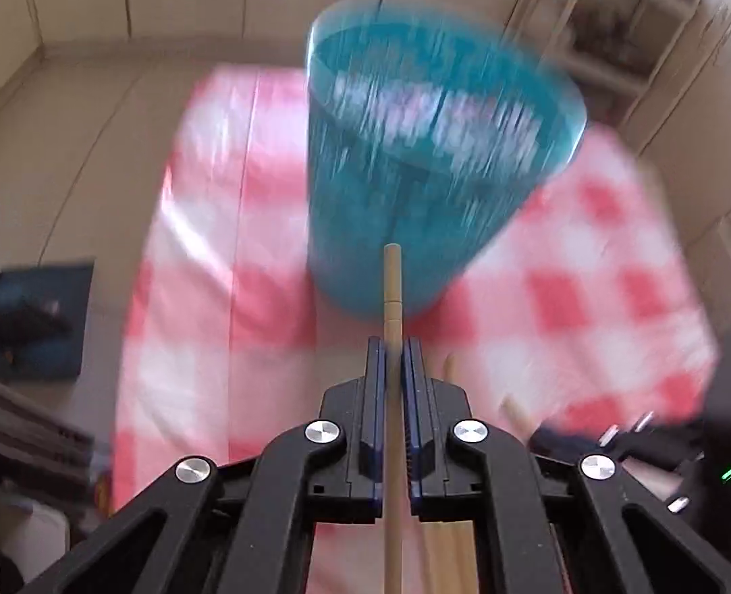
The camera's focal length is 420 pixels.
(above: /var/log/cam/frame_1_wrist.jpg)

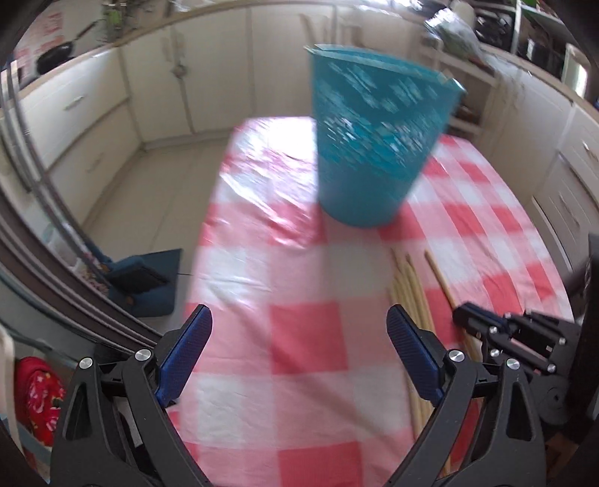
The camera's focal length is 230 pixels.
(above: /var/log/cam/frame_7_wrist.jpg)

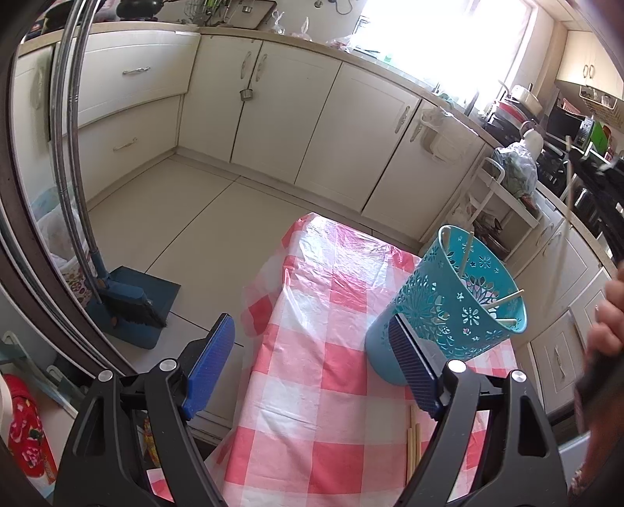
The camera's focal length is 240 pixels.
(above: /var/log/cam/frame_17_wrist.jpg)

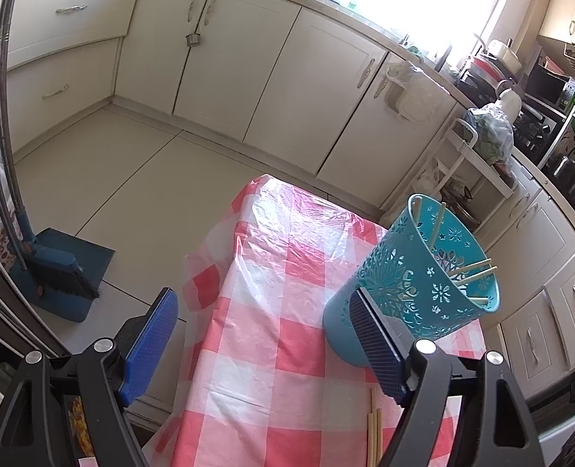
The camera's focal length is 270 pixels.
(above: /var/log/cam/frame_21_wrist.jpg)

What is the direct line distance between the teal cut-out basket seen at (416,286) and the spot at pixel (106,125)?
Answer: The teal cut-out basket seen at (416,286) and the spot at pixel (106,125) are 1298 mm apart.
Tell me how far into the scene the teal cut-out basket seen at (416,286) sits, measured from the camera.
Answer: The teal cut-out basket seen at (416,286) has a depth from the camera of 178 mm.
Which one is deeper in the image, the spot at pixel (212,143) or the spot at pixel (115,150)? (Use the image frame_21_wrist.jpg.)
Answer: Of the two, the spot at pixel (115,150) and the spot at pixel (212,143), the farther is the spot at pixel (212,143).
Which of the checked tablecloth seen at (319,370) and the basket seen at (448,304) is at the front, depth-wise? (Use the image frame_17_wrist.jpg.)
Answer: Looking at the checked tablecloth seen at (319,370) and the basket seen at (448,304), the camera sits closer to the basket.
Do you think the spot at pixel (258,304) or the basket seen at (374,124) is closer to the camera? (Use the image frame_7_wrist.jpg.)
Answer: Out of the spot at pixel (258,304) and the basket seen at (374,124), closest to the camera is the basket seen at (374,124).
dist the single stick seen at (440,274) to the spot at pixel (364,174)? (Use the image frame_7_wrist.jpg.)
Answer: The distance of the single stick seen at (440,274) from the spot at pixel (364,174) is about 123 mm.
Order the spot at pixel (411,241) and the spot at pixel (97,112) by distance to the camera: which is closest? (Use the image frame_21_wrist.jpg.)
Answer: Between the spot at pixel (97,112) and the spot at pixel (411,241), the nearer to the camera turns out to be the spot at pixel (411,241).
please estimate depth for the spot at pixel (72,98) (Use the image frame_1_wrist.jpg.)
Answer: The distance from the camera to the spot at pixel (72,98) comes out to 858 mm.
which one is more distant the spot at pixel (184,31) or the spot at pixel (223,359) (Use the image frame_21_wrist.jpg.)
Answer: Comparing the spot at pixel (184,31) with the spot at pixel (223,359), the object at greater depth is the spot at pixel (184,31).
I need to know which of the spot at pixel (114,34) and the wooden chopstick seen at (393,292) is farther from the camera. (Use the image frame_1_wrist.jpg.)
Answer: Between the spot at pixel (114,34) and the wooden chopstick seen at (393,292), the more distant from the lens is the spot at pixel (114,34).
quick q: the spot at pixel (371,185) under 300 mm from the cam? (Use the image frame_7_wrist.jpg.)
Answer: yes
